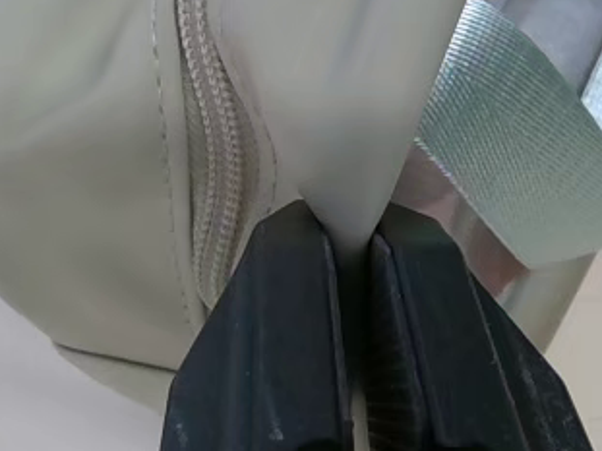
(1) What is the distance between the camera and the spot at 256,30 (mm)?
Solution: 93 millimeters
(2) What is the distance between the camera and the spot at 188,192 (mm)?
Solution: 107 millimeters
(3) What is the distance between the camera and the spot at 171,432 (mm)?
Solution: 64 millimeters
(4) What is the distance between the camera and the spot at 173,97 (mm)?
Solution: 100 millimeters
(5) What is the distance between the camera and the spot at 192,12 (mm)?
Solution: 98 millimeters
(6) What is the distance between the camera and the spot at 438,18 (mm)?
Solution: 87 millimeters
(7) How far away from the viewer does the spot at 413,55 sit (mm)?
Solution: 84 millimeters
